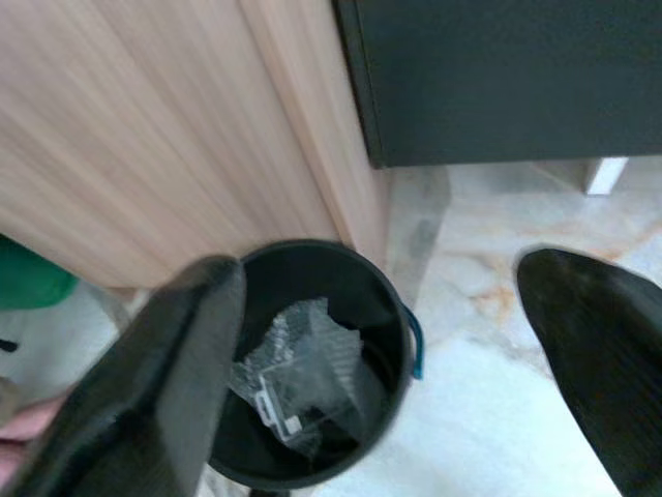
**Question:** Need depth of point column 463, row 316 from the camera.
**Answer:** 0.744 m

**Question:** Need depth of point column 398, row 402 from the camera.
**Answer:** 0.454 m

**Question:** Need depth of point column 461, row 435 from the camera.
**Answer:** 0.656 m

